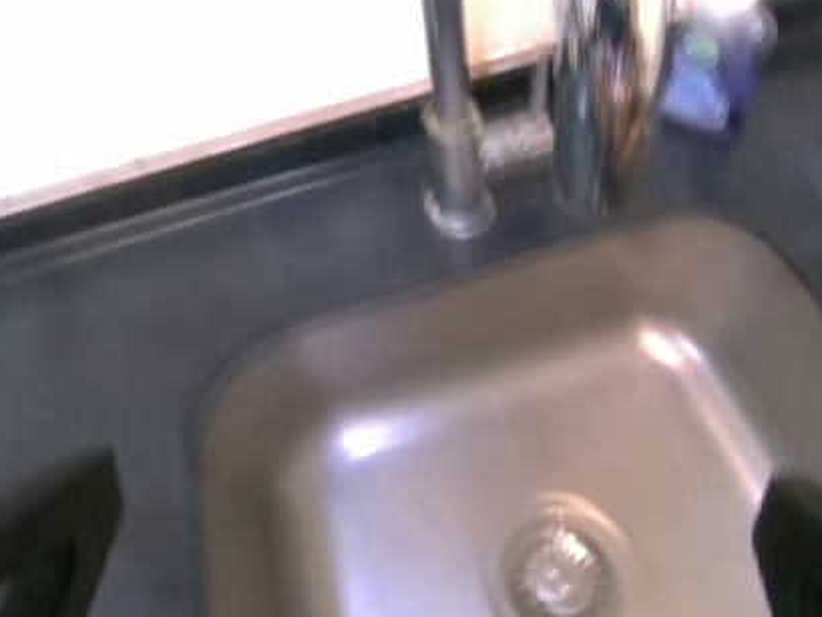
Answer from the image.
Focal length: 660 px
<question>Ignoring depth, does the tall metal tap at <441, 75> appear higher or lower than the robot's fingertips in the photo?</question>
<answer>In the photo, the tall metal tap at <441, 75> appears higher than the robot's fingertips.</answer>
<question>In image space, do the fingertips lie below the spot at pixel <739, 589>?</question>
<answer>No.</answer>
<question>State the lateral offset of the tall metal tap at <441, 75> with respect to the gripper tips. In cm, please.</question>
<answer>Best guess: 1.9 centimetres left.</answer>
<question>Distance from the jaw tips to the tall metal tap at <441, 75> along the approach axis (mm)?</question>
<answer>Roughly 292 millimetres ahead of the tips.</answer>
